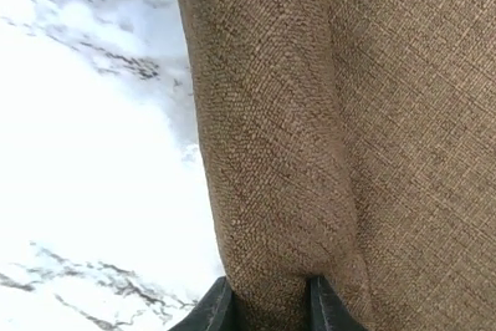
Input: how far ahead of the gripper tips is the napkin @ column 491, row 148 along its axis
Output: The napkin @ column 491, row 148 is 24 mm ahead.
Input: how far sideways is the napkin @ column 491, row 148 from the tool tip
Output: Best guess: 62 mm right.
